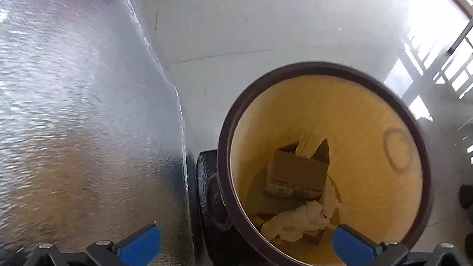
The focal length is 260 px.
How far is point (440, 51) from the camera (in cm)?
104.1
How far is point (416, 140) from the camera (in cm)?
27.3
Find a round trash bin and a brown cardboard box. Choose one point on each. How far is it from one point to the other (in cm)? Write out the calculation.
Round trash bin: at (324, 169), depth ≈ 39.6 cm
Brown cardboard box: at (296, 174), depth ≈ 39.3 cm
Offset in the image plane ≈ 4.6 cm
Depth offset = 39.6 - 39.3 = 0.3 cm
Distance = √(offset in the image plane² + depth offset²) = √(4.6² + 0.3²) = 4.6 cm
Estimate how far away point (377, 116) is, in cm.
31.4
